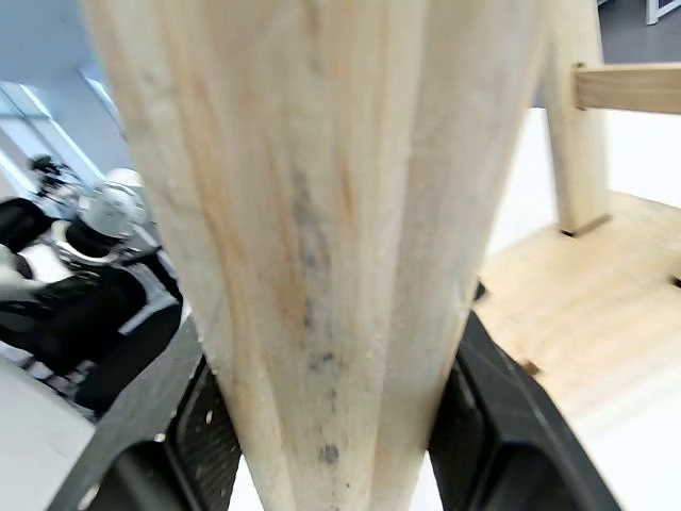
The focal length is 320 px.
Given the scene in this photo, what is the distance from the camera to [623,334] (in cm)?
20.8

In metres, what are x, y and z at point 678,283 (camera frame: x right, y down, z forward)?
(0.234, 0.005, 0.219)

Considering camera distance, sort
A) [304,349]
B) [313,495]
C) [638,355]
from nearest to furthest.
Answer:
[304,349] → [313,495] → [638,355]

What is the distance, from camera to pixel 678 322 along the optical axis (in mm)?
199

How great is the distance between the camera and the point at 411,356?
56 mm

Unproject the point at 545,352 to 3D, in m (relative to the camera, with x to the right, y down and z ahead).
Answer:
(0.143, 0.052, 0.221)

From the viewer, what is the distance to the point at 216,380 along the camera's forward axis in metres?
0.062

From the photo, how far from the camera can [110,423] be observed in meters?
0.055

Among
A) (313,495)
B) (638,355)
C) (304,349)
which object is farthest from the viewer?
(638,355)

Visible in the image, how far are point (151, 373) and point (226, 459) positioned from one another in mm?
23

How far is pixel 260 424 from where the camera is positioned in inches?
2.52

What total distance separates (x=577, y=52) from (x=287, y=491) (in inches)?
12.41

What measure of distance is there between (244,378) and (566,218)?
0.324 metres

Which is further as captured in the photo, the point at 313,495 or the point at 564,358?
the point at 564,358

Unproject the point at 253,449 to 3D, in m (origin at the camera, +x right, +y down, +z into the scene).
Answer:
(-0.018, 0.037, 0.070)

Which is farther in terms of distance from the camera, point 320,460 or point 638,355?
point 638,355

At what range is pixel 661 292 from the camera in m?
0.218

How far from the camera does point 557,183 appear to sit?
0.276m

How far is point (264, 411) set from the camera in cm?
6.2

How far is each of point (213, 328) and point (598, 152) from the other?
0.328 m

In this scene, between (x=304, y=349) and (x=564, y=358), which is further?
(x=564, y=358)

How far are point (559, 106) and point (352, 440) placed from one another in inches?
11.38

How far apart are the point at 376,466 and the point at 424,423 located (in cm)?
1.5
